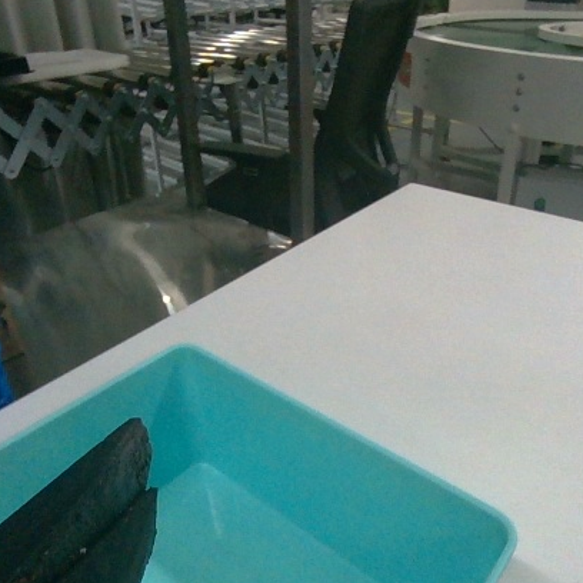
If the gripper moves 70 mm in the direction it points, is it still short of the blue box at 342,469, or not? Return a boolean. True
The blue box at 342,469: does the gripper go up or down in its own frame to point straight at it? Down
